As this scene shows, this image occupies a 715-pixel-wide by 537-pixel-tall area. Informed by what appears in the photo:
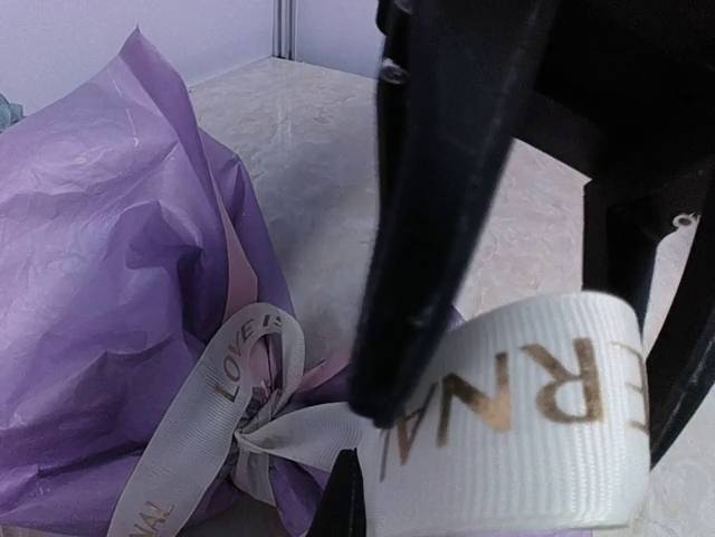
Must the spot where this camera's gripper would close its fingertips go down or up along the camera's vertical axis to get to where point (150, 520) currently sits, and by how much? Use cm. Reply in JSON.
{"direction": "down", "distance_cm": 4.0}

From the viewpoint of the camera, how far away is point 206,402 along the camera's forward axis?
4.89 inches

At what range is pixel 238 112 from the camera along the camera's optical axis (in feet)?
1.406

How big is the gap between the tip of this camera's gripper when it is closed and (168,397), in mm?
75

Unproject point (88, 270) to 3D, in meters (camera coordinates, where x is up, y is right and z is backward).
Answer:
(0.000, -0.104, -0.127)

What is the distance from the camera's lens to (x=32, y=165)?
11.6 centimetres

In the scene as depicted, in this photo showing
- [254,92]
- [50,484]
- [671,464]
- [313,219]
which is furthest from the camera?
[254,92]

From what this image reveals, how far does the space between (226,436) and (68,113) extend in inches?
5.98

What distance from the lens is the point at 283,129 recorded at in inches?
15.79

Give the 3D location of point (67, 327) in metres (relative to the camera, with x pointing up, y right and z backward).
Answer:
(-0.021, -0.104, -0.114)

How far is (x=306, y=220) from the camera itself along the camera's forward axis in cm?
29.2

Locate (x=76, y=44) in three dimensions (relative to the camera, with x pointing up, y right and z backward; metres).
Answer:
(0.273, -0.342, -0.337)

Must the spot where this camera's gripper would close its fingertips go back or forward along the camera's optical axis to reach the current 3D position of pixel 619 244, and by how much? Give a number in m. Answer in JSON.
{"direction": "back", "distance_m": 0.018}

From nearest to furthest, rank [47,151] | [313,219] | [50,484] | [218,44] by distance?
1. [50,484]
2. [47,151]
3. [313,219]
4. [218,44]

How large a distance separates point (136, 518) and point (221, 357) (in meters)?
0.070

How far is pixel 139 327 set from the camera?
12.2 centimetres

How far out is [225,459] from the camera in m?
0.129

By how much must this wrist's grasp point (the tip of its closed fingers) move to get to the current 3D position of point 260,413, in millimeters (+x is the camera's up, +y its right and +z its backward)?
(-4, -38, -47)

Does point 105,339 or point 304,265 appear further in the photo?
point 304,265

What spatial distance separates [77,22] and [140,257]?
1.396ft

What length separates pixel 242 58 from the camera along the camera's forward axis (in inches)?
23.59

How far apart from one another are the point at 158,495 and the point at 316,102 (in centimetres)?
45.1

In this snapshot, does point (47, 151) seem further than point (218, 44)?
No

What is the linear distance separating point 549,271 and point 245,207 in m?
0.217

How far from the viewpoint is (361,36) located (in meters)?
0.588

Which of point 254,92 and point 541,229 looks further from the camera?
point 254,92

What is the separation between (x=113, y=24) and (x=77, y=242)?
43.4cm
